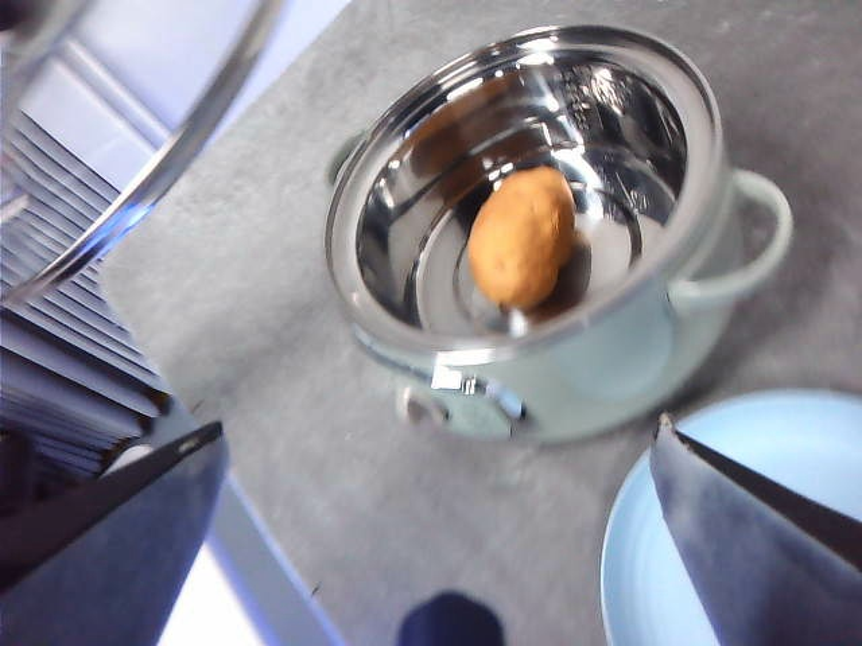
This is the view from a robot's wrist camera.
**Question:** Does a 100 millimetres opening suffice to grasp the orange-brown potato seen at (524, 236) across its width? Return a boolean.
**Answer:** True

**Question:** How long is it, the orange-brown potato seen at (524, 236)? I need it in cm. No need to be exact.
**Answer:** 9 centimetres

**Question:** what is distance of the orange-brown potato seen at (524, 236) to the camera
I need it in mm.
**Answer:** 366 millimetres

